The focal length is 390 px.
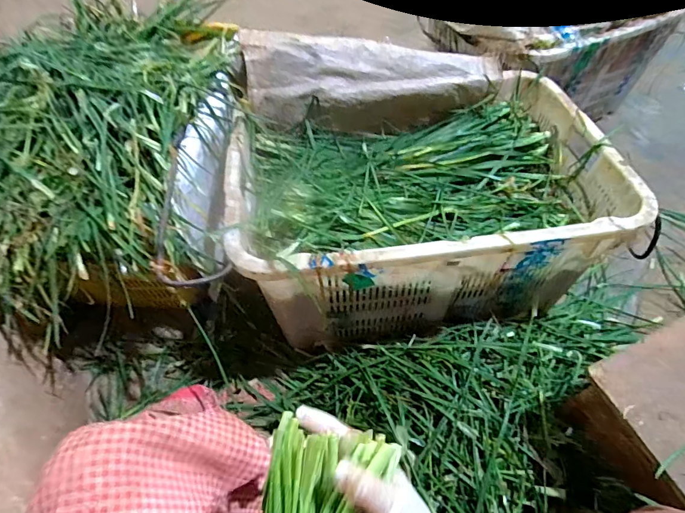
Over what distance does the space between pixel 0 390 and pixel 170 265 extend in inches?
12.38

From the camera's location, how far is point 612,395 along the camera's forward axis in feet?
1.70

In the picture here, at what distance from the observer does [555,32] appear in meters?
0.90

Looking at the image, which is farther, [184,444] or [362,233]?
[362,233]

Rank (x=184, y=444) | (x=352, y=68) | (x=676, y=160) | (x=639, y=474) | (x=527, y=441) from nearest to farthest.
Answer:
(x=184, y=444)
(x=639, y=474)
(x=527, y=441)
(x=352, y=68)
(x=676, y=160)

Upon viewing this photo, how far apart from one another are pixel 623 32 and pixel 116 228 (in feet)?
3.92

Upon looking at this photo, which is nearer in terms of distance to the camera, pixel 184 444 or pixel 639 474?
pixel 184 444

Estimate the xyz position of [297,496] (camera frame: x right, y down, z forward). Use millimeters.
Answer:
(-29, 159, 262)

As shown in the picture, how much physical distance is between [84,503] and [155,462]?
0.07 meters

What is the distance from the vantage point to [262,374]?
858 millimetres

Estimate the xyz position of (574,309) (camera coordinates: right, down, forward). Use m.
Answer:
(0.536, 0.122, 0.881)

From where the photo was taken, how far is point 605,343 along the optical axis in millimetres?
817

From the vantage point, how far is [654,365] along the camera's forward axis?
0.53m

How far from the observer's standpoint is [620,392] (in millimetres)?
517

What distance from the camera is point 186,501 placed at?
394 millimetres

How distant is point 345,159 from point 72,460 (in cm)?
67.1

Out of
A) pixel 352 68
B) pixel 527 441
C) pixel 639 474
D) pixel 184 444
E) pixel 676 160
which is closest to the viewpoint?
pixel 184 444

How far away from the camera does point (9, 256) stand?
57.8 centimetres

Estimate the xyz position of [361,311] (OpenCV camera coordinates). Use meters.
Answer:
(0.035, 0.097, 0.700)

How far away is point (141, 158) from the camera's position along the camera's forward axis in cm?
67.1

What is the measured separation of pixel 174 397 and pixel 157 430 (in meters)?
0.26

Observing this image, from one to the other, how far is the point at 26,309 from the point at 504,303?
30.46 inches
